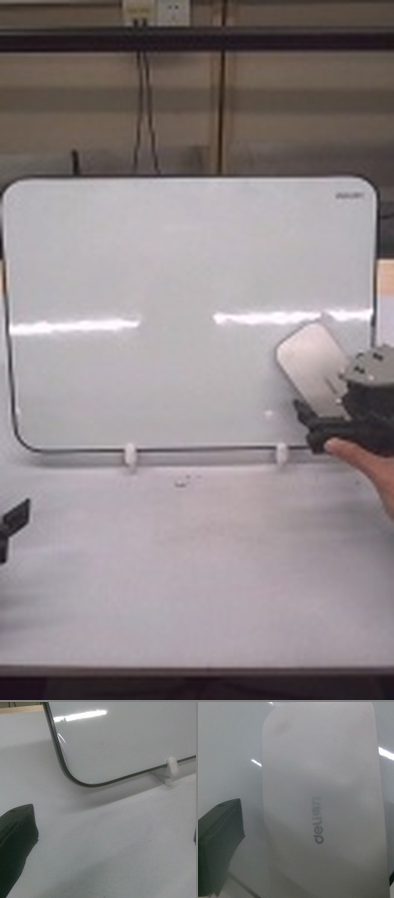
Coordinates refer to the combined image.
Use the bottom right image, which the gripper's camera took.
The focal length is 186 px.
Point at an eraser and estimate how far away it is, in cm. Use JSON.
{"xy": [323, 796], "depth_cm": 10.1}
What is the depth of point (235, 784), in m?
0.133
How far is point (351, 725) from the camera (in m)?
0.109
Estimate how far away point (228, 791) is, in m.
0.134
